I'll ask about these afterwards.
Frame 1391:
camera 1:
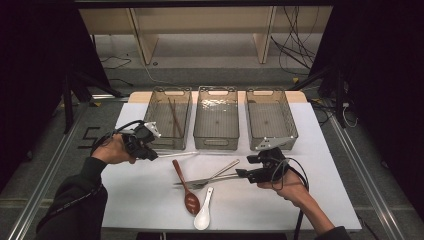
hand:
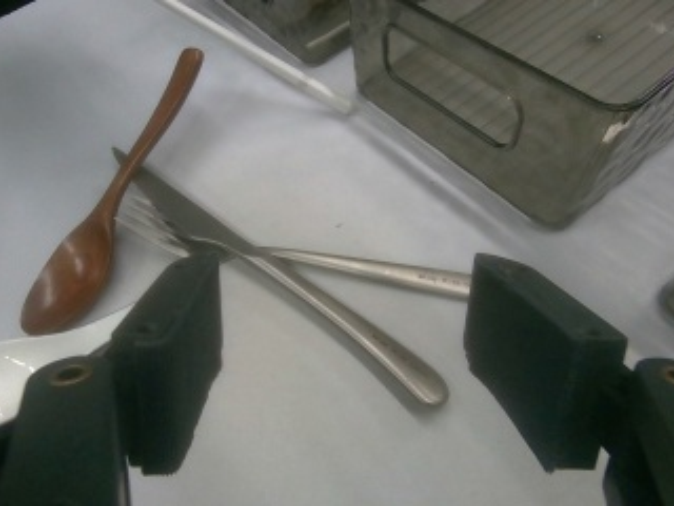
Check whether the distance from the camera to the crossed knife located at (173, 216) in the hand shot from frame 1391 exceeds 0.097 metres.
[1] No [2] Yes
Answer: 2
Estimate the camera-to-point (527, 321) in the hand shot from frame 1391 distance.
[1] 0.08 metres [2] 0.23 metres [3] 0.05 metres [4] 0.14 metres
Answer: 1
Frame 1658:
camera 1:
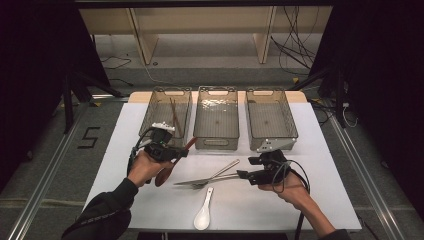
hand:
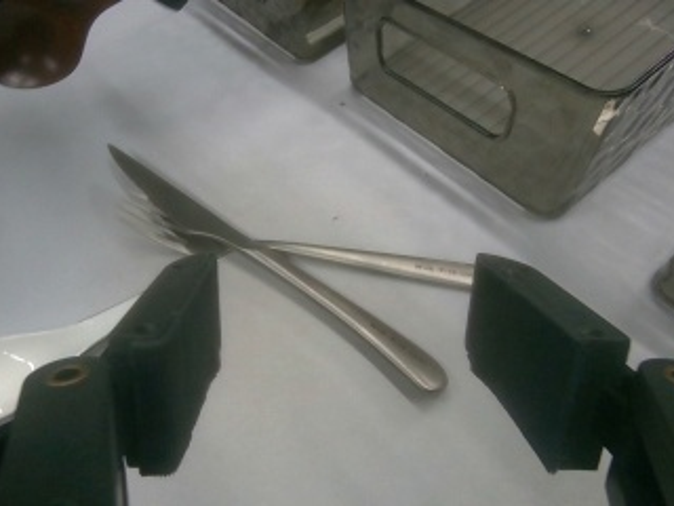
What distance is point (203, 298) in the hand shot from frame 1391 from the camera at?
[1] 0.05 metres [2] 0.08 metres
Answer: 2
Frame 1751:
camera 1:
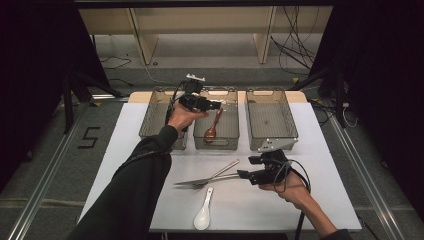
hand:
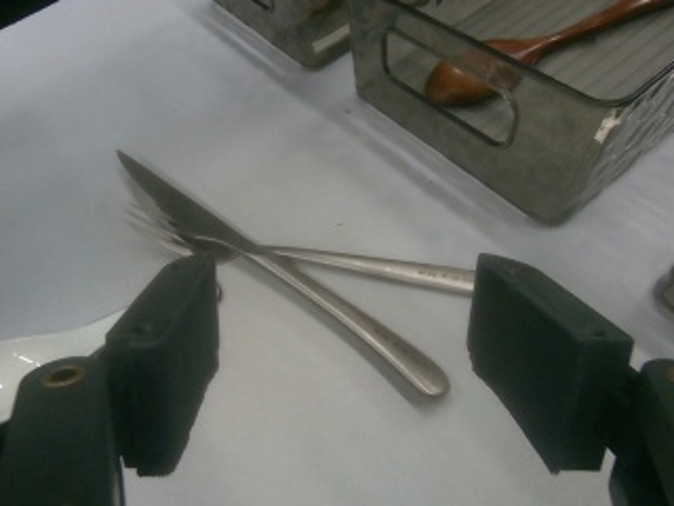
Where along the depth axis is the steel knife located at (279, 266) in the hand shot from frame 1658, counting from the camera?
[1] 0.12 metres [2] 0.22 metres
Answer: 2
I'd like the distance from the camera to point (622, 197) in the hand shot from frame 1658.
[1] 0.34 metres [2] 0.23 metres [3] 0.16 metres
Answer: 2
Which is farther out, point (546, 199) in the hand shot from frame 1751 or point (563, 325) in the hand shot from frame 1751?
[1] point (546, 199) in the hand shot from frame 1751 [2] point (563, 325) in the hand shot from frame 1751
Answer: 1
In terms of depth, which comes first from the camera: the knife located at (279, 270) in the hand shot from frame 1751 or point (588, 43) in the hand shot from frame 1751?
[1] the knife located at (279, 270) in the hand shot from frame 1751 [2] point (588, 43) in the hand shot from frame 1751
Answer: 1
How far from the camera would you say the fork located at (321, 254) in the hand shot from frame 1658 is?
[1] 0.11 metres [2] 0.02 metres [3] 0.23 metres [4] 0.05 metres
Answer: 3
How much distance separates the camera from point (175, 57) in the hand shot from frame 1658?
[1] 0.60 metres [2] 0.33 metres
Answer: 2
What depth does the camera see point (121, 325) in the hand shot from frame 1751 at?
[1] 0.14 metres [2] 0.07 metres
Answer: 2
